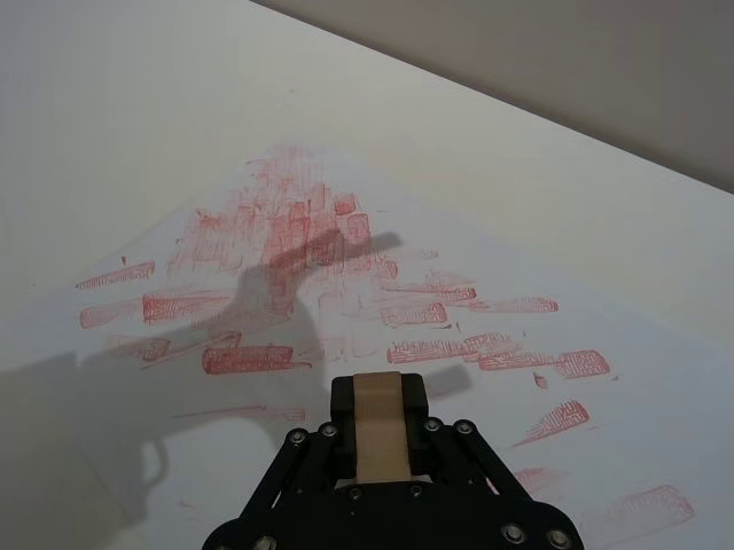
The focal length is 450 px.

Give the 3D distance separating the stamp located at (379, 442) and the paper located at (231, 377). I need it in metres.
approximately 0.088 m
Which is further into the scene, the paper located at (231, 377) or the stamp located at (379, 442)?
the paper
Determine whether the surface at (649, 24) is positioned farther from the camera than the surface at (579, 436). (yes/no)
yes
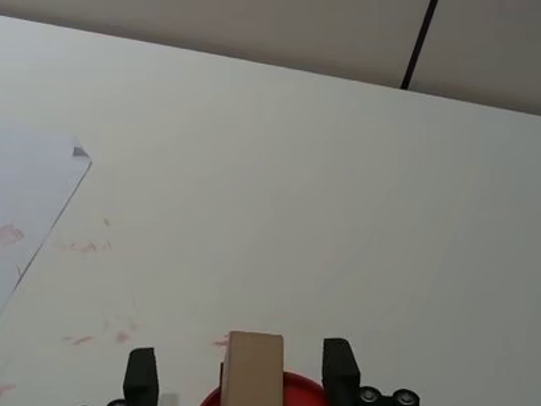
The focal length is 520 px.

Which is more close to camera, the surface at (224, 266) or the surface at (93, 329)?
the surface at (93, 329)
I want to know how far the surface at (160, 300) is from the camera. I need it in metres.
approximately 0.228 m
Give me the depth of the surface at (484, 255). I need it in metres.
approximately 0.274 m
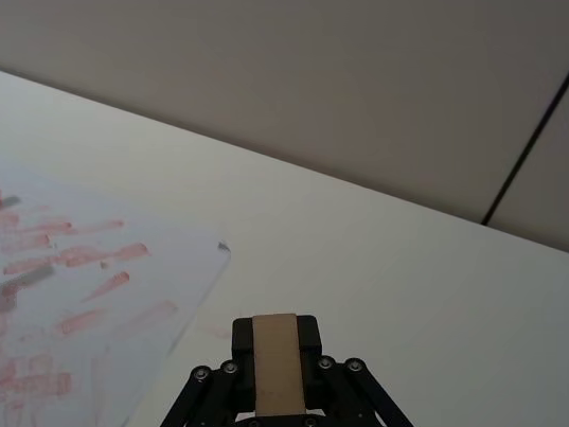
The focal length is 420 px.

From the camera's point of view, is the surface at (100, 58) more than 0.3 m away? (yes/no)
yes
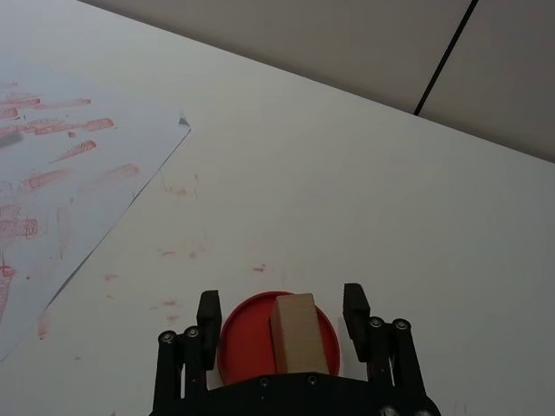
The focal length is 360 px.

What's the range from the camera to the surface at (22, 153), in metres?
approximately 0.250 m
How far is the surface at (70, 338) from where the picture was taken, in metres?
approximately 0.188 m
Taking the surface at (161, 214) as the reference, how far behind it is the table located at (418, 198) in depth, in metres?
approximately 0.046 m
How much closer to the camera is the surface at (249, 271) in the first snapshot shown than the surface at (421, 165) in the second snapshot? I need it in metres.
0.084 m
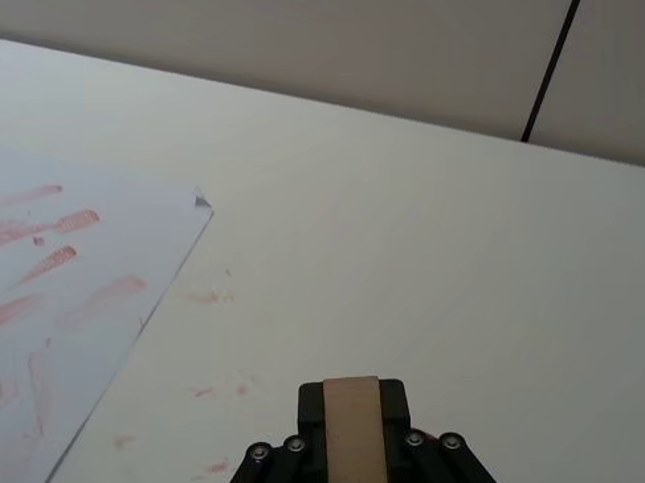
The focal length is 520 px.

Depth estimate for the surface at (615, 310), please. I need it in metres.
approximately 0.260 m
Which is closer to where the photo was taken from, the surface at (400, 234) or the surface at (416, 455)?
the surface at (416, 455)
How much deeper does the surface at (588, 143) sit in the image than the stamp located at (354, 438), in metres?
approximately 0.220 m
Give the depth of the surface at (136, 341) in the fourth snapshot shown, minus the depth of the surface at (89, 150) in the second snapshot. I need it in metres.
-0.090 m
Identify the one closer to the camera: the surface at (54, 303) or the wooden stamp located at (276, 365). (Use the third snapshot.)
the wooden stamp located at (276, 365)
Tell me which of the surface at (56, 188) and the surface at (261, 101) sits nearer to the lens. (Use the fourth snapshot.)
the surface at (56, 188)
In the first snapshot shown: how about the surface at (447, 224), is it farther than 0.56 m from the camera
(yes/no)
no
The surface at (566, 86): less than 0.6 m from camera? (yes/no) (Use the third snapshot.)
yes
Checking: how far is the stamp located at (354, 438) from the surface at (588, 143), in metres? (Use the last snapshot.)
approximately 0.311 m
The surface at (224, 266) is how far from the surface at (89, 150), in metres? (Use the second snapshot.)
approximately 0.105 m
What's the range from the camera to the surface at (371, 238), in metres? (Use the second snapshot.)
approximately 0.271 m
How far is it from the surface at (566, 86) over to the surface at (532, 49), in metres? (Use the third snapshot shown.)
approximately 0.037 m
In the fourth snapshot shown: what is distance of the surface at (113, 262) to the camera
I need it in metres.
approximately 0.216 m
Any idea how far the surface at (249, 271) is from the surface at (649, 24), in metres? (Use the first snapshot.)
approximately 0.264 m
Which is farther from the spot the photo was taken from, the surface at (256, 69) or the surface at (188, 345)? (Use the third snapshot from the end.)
the surface at (256, 69)
